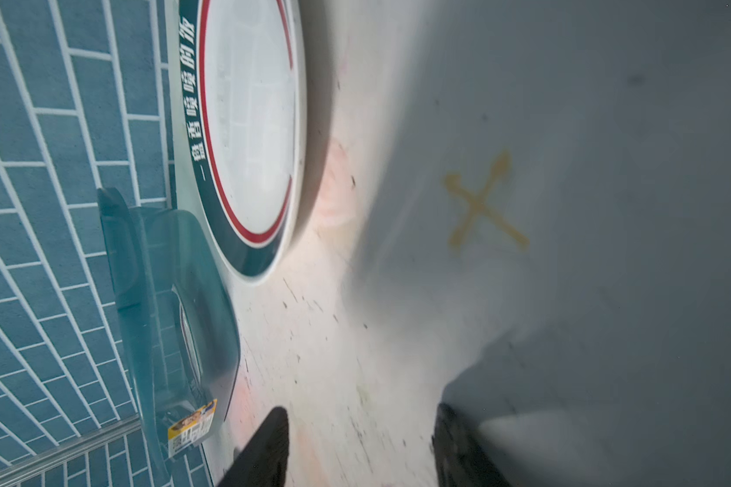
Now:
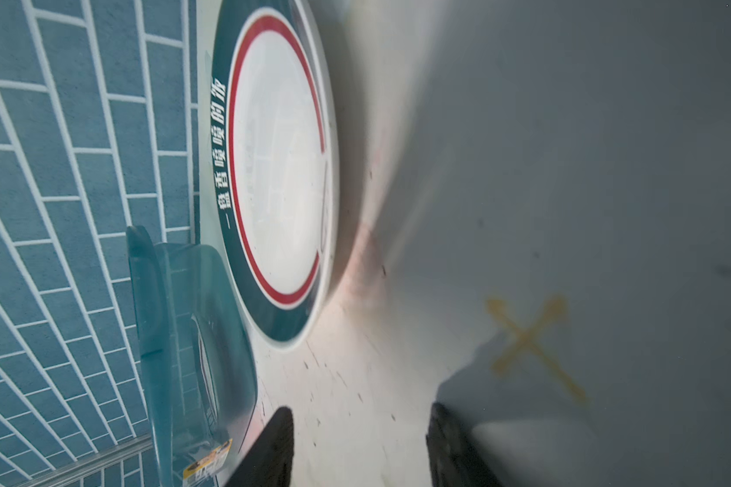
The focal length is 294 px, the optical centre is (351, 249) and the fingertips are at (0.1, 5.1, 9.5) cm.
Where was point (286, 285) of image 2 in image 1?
[260, 225]
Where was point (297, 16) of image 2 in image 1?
out of view
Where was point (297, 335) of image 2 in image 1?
[269, 265]
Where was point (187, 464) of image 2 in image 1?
[171, 424]
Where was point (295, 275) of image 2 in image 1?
[269, 213]
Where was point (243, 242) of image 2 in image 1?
[219, 193]
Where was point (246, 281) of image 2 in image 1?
[221, 227]
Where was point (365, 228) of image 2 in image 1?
[335, 143]
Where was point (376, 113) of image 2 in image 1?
[341, 19]
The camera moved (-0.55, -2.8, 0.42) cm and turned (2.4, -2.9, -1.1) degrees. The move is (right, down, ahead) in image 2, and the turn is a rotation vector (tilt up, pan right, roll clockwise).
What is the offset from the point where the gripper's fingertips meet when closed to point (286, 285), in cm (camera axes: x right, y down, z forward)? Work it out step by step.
Same point in image 1: (260, 225)
Lens distortion: small
With the camera's turn undone = (260, 225) rotated by (-2.4, 2.9, 1.1) degrees = (277, 236)
Disparity in y = 236 - 285 = -49 px
Pixels from centre = 236 - 249 = -13 px
Depth = (focal length * move down - pixels from centre * move ahead) / disparity = (294 * (-2.8) - (-13) * 0.42) / (-49) = (-823.2 - (-5.46)) / (-49) = -817.74 / (-49) = 16.7 cm
Right of the camera = (x - centre x) * depth / focal length = (286 - 351) * 16.7 / 294 = -3.7 cm
Down from the camera = (y - centre y) * depth / focal length = (285 - 249) * 16.7 / 294 = 2.0 cm
From the fingertips = (right, down, depth) - fingertips = (-3.7, 2.0, 16.7) - (0.1, 5.1, 9.5) = (-3.8, -3.1, 7.2) cm
Between the fingers? no
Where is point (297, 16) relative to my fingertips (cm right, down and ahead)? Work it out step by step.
Same point in image 1: out of view, so can't triangulate
Depth: about 10.5 cm
Right of the camera: about -1.9 cm
Down from the camera: about -7.8 cm
From the fingertips = (right, down, depth) - fingertips = (-1.9, -7.8, 10.5) - (0.1, 5.1, 9.5) = (-2.0, -12.9, 1.0) cm
Between the fingers? no
